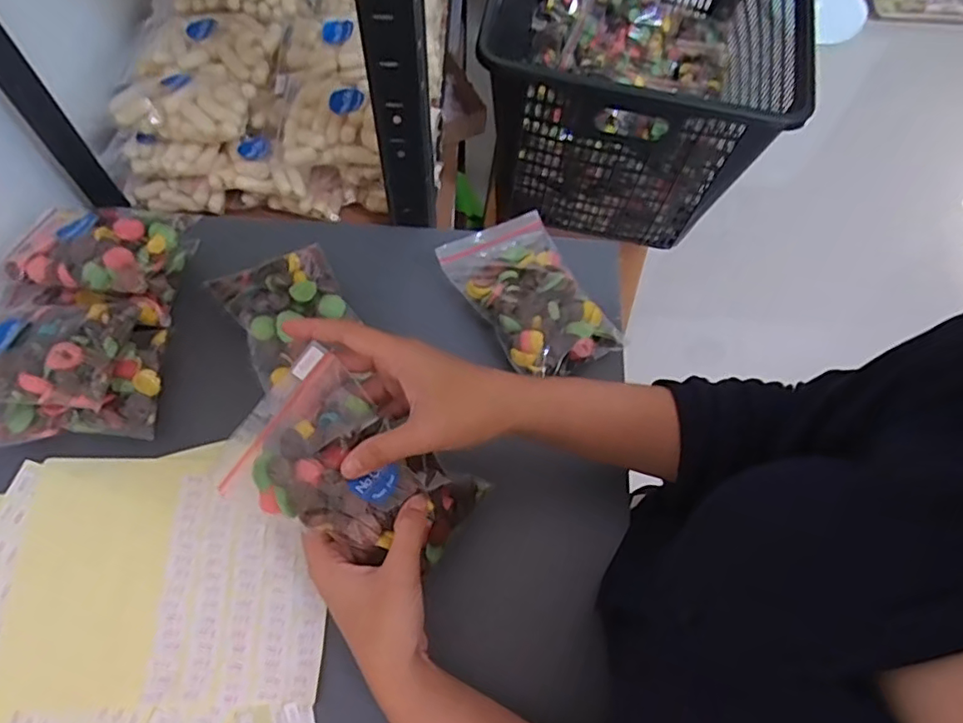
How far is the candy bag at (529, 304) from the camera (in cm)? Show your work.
Endpoints: (481, 230), (577, 369)
True size ≈ 13.3 cm
Size in pixels = √((577 - 481)² + (369 - 230)²) = 169 px
Focal length ≈ 580 px
Depth = focal length · true size / size in pixels = 580 · 13.3 / 169 = 45.6 cm
